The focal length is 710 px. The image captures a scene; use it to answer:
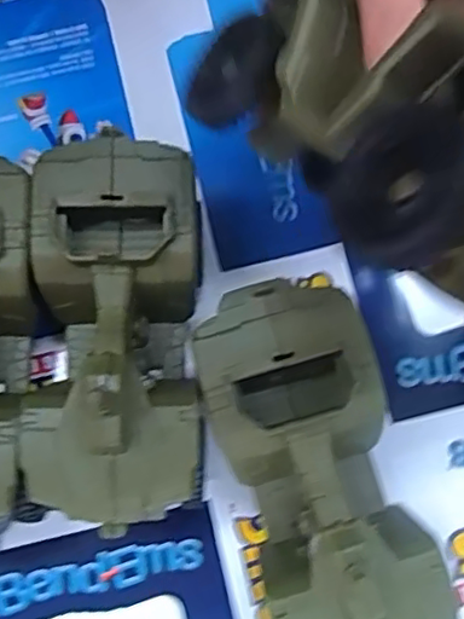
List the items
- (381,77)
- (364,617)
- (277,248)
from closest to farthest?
1. (381,77)
2. (364,617)
3. (277,248)

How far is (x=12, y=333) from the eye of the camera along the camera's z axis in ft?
1.186

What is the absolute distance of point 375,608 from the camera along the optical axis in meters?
0.282

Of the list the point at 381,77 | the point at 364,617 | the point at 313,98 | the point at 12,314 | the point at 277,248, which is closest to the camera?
the point at 381,77

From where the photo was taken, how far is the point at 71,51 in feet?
1.407

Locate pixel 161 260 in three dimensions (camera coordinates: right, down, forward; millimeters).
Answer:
(-33, -23, 337)

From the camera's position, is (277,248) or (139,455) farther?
(277,248)

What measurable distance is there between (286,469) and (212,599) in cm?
8.6

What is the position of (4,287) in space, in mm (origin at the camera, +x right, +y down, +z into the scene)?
(-107, -10, 335)

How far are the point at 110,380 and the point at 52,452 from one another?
0.148 feet

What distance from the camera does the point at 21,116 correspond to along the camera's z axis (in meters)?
0.421

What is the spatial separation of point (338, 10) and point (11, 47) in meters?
0.253

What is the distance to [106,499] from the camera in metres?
0.306

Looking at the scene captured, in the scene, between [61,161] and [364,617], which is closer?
[364,617]

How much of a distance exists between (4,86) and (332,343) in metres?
0.253

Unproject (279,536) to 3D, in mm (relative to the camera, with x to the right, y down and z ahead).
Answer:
(23, 111, 345)

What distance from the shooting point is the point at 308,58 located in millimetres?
245

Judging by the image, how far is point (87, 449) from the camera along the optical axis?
309mm

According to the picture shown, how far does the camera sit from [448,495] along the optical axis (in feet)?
1.211

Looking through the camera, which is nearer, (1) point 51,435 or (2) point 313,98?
(2) point 313,98

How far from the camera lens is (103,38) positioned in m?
0.432

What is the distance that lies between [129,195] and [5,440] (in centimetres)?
12.5
